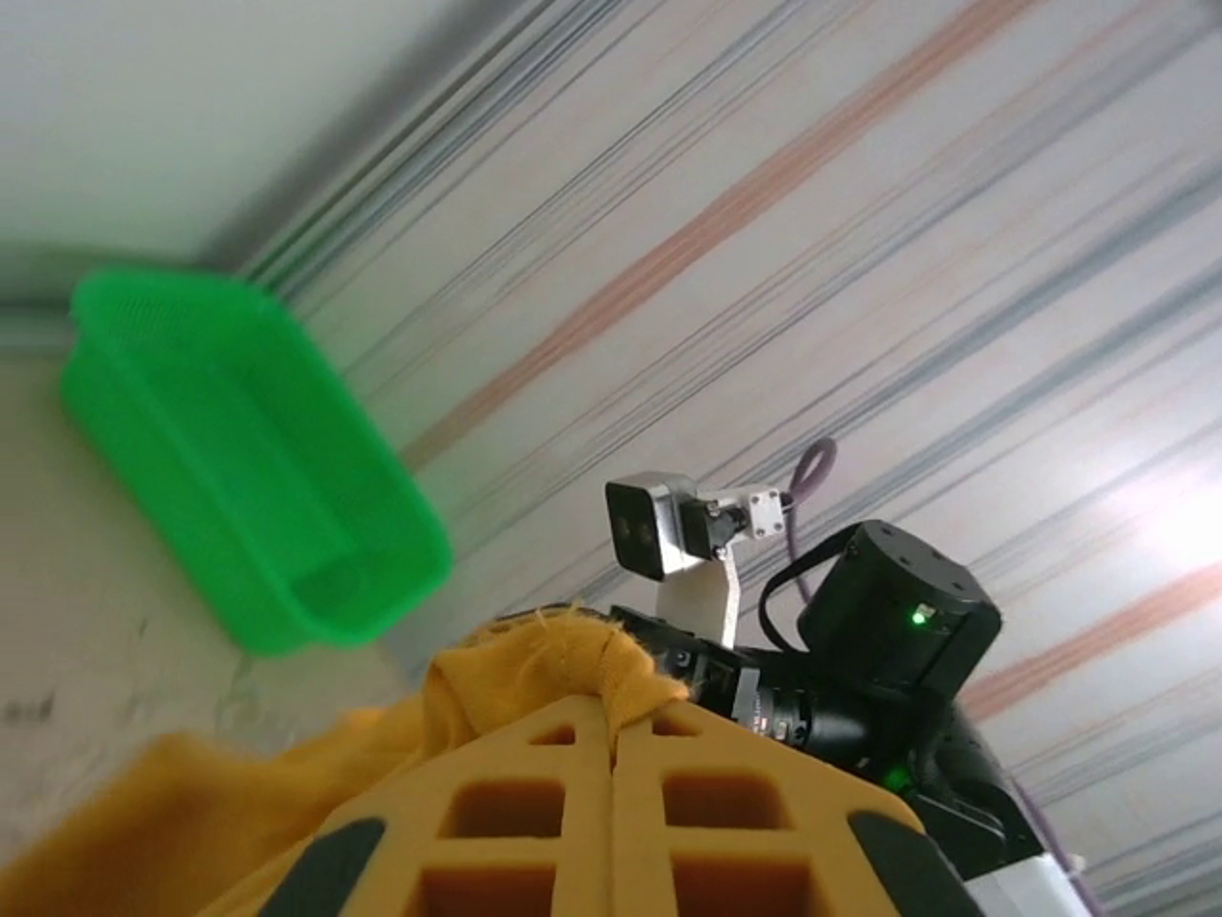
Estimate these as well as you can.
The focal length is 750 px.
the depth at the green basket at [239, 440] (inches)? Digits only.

30.3

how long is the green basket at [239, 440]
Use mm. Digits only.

371

